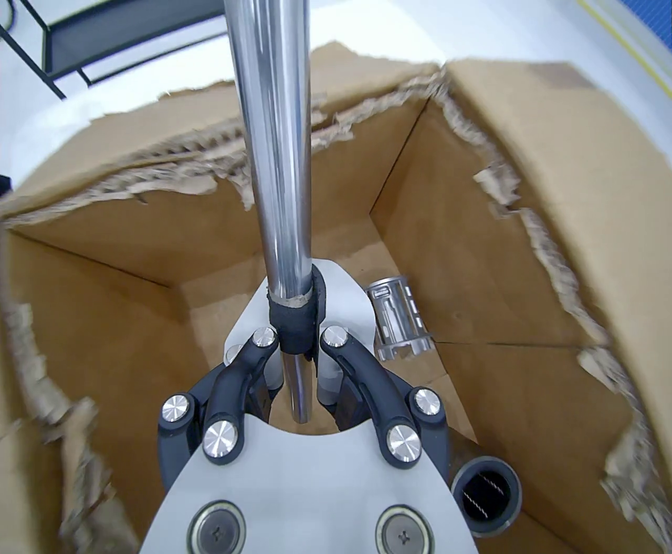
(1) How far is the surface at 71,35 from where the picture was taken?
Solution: 0.80 m
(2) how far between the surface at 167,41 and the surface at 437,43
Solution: 1.44 m
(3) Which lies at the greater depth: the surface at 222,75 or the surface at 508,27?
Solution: the surface at 508,27
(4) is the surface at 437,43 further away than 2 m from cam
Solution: no
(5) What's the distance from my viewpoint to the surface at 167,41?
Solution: 1.23 m
